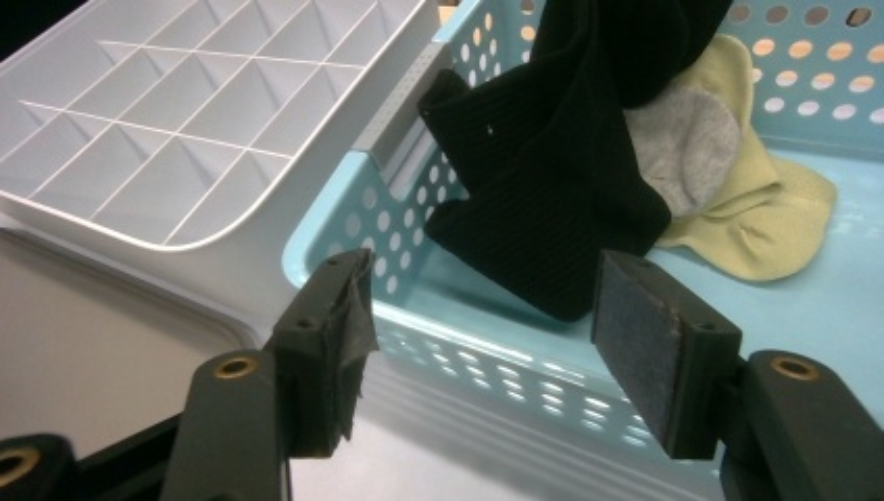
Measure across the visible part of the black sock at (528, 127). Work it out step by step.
Actual span ≈ 10.6 cm
Edge pixels: (422, 98), (635, 157)
Apparent span = sqrt((635 - 422)^2 + (157 - 98)^2) = 221 px
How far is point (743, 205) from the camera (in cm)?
21.7
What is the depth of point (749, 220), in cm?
21.5
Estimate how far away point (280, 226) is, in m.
0.204
